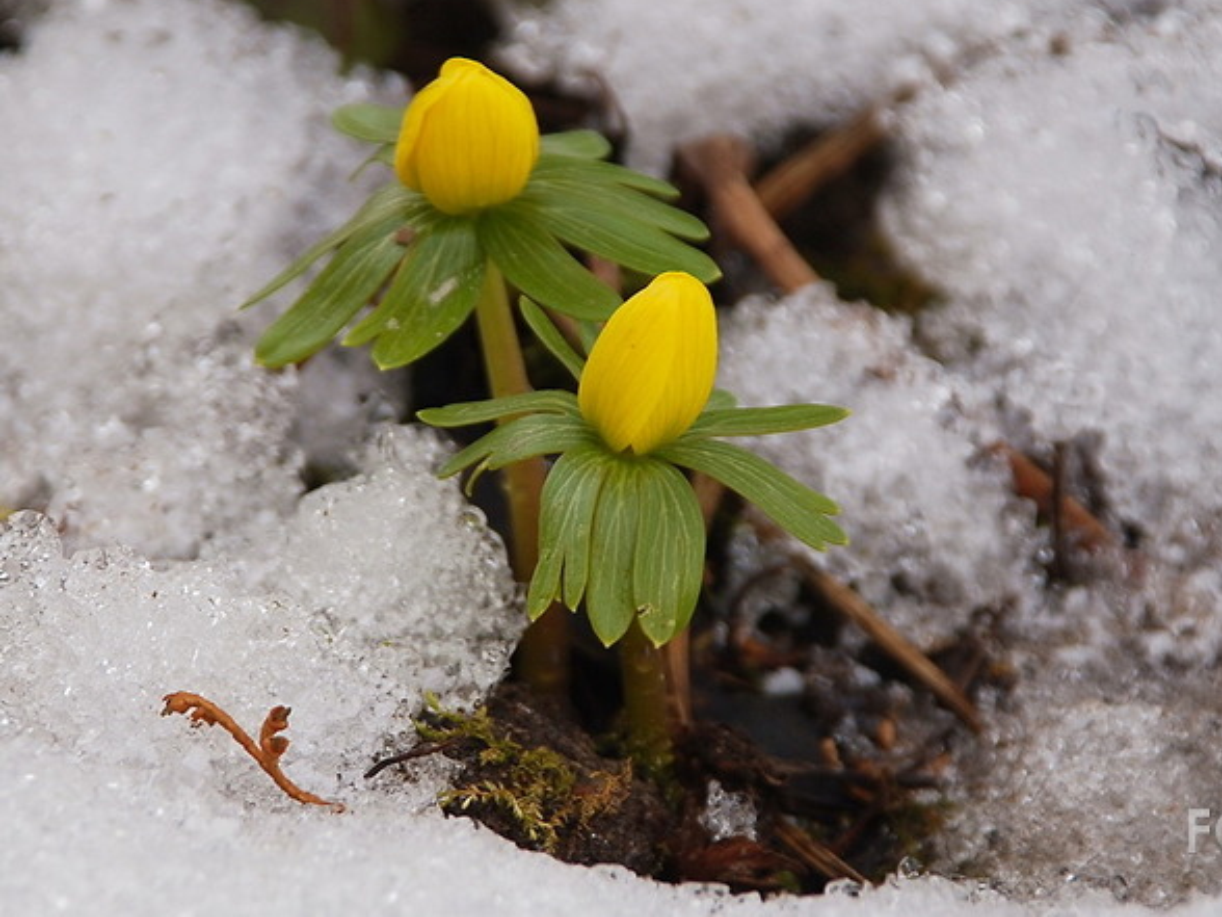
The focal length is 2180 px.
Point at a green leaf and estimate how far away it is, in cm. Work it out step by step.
Location: (620, 240)
Edge pixels: (520, 200), (722, 275)
Span in the image = sqrt((722 - 520)^2 + (275 - 200)^2) = 215 px
True span: about 2.3 cm
Distance from the camera = focal length * true span / span in the image = 2180 * 2.3 / 215 = 23.3 cm
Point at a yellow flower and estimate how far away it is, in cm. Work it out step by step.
Location: (651, 364)
Edge pixels: (614, 450), (693, 277)
Span in the image = sqrt((693 - 614)^2 + (450 - 277)^2) = 190 px
True span: about 1.8 cm
Distance from the camera = focal length * true span / span in the image = 2180 * 1.8 / 190 = 20.7 cm
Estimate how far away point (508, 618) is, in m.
0.239
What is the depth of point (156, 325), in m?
0.267
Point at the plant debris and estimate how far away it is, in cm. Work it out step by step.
Location: (254, 749)
Edge pixels: (171, 693), (343, 805)
Span in the image = sqrt((343 - 171)^2 + (805 - 693)^2) = 205 px
True span: about 2.0 cm
Distance from the camera = focal length * true span / span in the image = 2180 * 2.0 / 205 = 21.3 cm
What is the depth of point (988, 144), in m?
0.295
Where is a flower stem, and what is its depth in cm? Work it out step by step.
Location: (522, 489)
Edge pixels: (489, 269), (555, 697)
Span in the image = sqrt((555 - 489)^2 + (697 - 269)^2) = 433 px
True span: about 4.8 cm
Distance from the camera = focal length * true span / span in the image = 2180 * 4.8 / 433 = 24.2 cm
